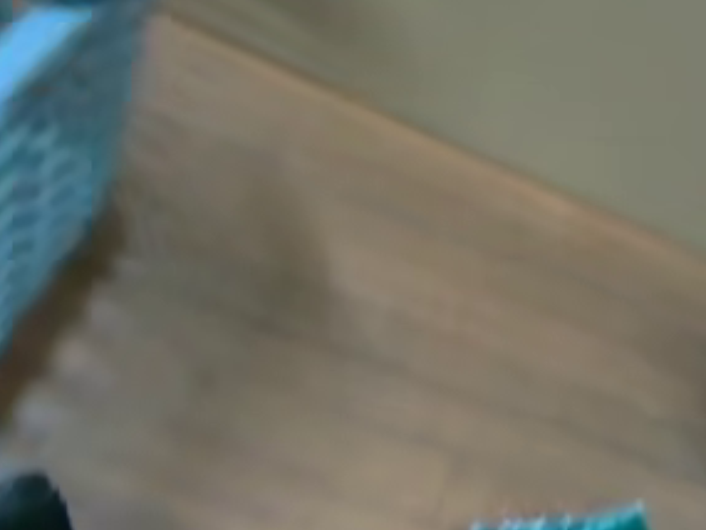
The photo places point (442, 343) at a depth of 0.586 m.
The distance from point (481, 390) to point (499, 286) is 0.097 m.
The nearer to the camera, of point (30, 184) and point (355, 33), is point (30, 184).
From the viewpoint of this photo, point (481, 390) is 0.571 m away.
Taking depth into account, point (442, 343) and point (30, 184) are 0.302 m apart.
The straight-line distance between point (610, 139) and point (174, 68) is 0.362 m.
